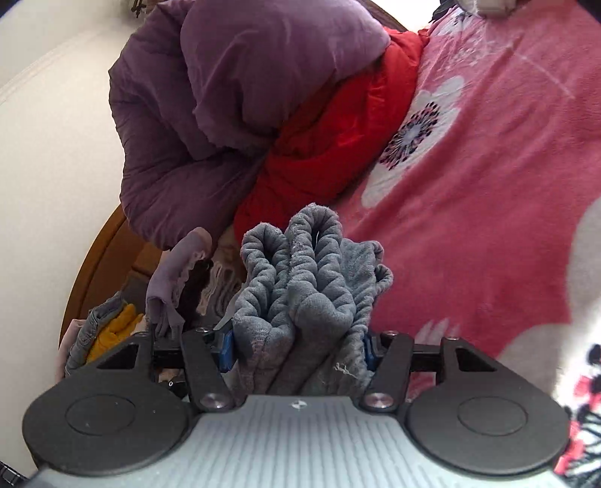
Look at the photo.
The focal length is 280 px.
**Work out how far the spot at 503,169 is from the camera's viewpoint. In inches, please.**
Estimated at 6.6 inches.

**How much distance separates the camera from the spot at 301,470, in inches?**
That's 1.5 inches.

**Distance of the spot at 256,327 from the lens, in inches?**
Maybe 4.1 inches.

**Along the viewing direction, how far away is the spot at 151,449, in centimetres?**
About 3.7 centimetres from the camera.

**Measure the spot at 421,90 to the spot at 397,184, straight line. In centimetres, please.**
It comes to 24.8 centimetres.

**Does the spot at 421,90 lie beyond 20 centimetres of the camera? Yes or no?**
Yes.

